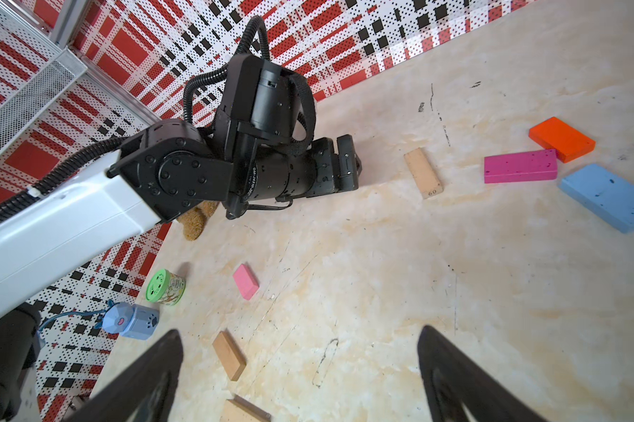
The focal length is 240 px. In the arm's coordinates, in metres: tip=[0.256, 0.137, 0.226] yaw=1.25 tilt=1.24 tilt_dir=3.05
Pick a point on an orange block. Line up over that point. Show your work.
Orange block: at (552, 134)
Spot straight below the gripper: (418, 395)
Offset right in the image ~ 0.213 m
Offset up in the image ~ 0.211 m
Image right, in the arm's axes = (cos(yaw), sin(yaw)) = (cos(1.25), sin(1.25)) = (0.315, 0.949)
Image up, in the arm's axes = (-sin(yaw), cos(yaw)) = (-0.949, 0.315)
Move = offset right * image right + offset up * image up = 0.213 * (0.315, 0.949) + 0.211 * (-0.949, 0.315) = (-0.133, 0.269) m
Goal = tip + move = (0.256, 0.137) + (-0.133, 0.269) = (0.123, 0.406) m
Length of the move = sqrt((-0.133)**2 + 0.269**2) = 0.300 m
Already lined up (within 0.02 m)? 0.300 >= 0.02, so no
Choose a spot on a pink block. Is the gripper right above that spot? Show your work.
Pink block: at (535, 164)
Spot straight below the gripper: (418, 395)
Offset right in the image ~ 0.183 m
Offset up in the image ~ 0.180 m
Image right, in the arm's axes = (cos(yaw), sin(yaw)) = (cos(1.25), sin(1.25)) = (0.315, 0.949)
Image up, in the arm's axes = (-sin(yaw), cos(yaw)) = (-0.949, 0.315)
Move = offset right * image right + offset up * image up = 0.183 * (0.315, 0.949) + 0.180 * (-0.949, 0.315) = (-0.113, 0.230) m
Goal = tip + move = (0.256, 0.137) + (-0.113, 0.230) = (0.143, 0.367) m
Length of the move = sqrt((-0.113)**2 + 0.230**2) = 0.256 m
Lined up (within 0.02 m)? 0.256 >= 0.02, so no
